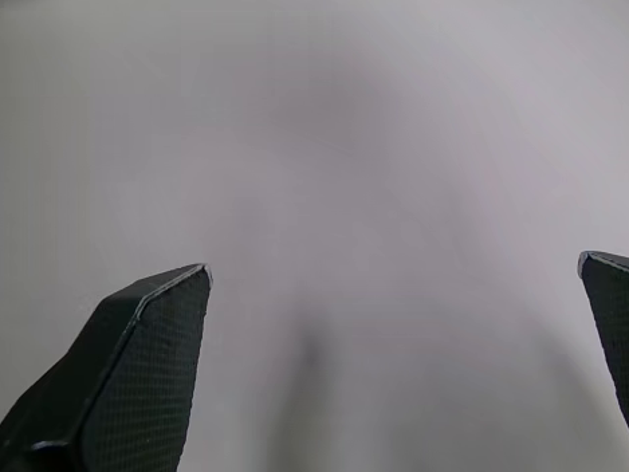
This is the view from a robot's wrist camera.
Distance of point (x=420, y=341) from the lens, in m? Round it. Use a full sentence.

The estimated depth of point (x=420, y=341) from the camera is 0.15 m.

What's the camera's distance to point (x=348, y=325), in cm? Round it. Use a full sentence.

Point (x=348, y=325) is at a depth of 15 cm.

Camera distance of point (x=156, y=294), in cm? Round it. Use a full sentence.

The range from the camera to point (x=156, y=294) is 8 cm.

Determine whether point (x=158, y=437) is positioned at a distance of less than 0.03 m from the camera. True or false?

False

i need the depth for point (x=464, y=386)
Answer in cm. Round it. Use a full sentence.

Point (x=464, y=386) lies at roughly 14 cm from the camera.

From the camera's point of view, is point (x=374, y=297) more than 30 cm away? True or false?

False

